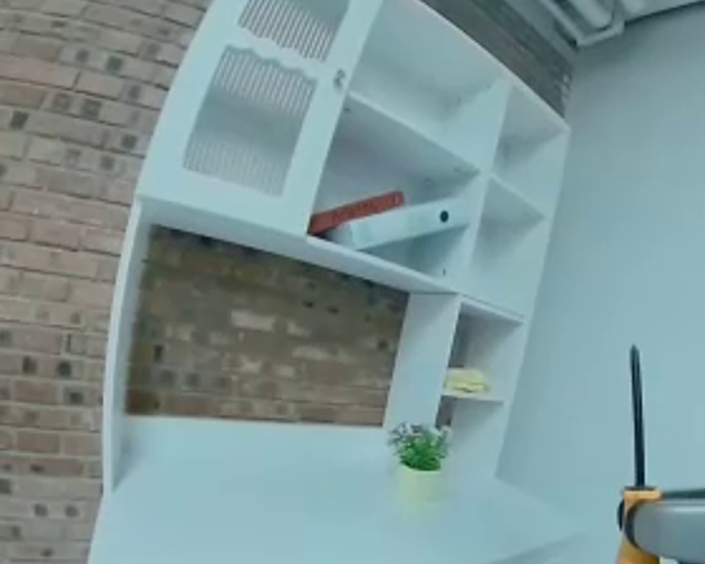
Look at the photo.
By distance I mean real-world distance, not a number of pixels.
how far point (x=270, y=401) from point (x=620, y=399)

41.4 in

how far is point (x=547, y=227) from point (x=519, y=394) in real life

24.4 in

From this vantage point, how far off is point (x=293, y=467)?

34.0 in

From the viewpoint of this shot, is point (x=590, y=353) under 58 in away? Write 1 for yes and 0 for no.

1

